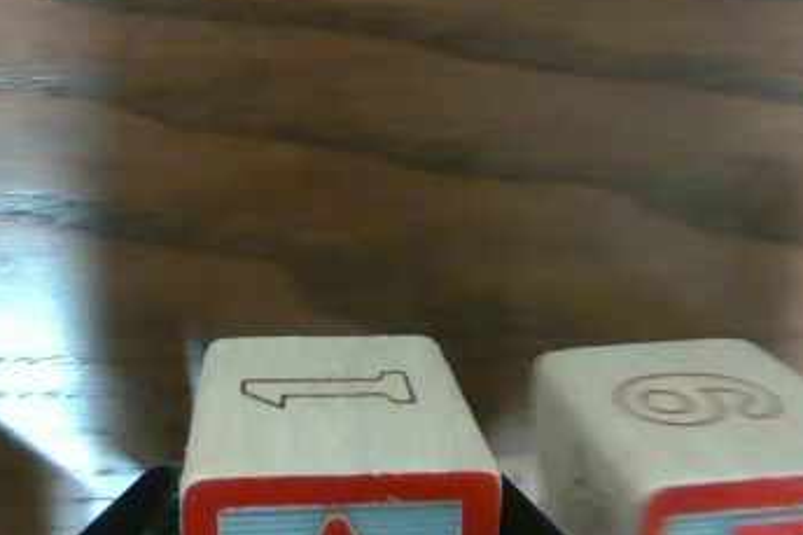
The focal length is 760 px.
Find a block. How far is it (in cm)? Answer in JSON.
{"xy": [341, 477], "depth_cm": 6.9}
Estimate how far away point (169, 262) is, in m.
0.092
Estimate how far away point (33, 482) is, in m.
0.100
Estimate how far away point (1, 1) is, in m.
0.082
